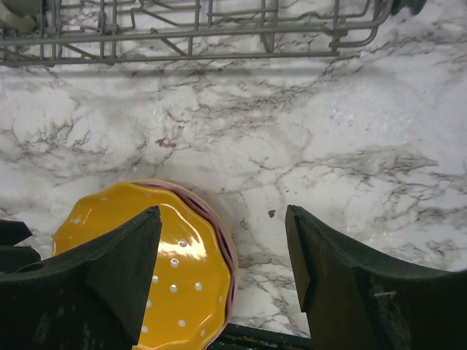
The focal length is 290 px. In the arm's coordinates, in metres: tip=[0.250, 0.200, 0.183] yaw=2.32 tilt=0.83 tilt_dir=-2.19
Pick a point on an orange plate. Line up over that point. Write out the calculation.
Orange plate: pixel (185, 311)
Where the gripper would land: (265, 185)
Gap right in the image ≈ -0.080 m
Gap up in the image ≈ -0.129 m
Image right, in the arm's axes = (cos(yaw), sin(yaw)) = (cos(2.32), sin(2.32)) = (-0.681, 0.732)
Image up, in the arm's axes = (-sin(yaw), cos(yaw)) = (-0.732, -0.681)
Move = gap right * image right + gap up * image up = -0.080 * (-0.681, 0.732) + (-0.129) * (-0.732, -0.681) = (0.149, 0.029) m
Target = tip + move = (0.250, 0.200) + (0.149, 0.029) = (0.399, 0.229) m
Length of the move = sqrt(0.149^2 + 0.029^2) = 0.152 m
Lined up before moving (within 0.02 m)? 0.152 >= 0.02, so no
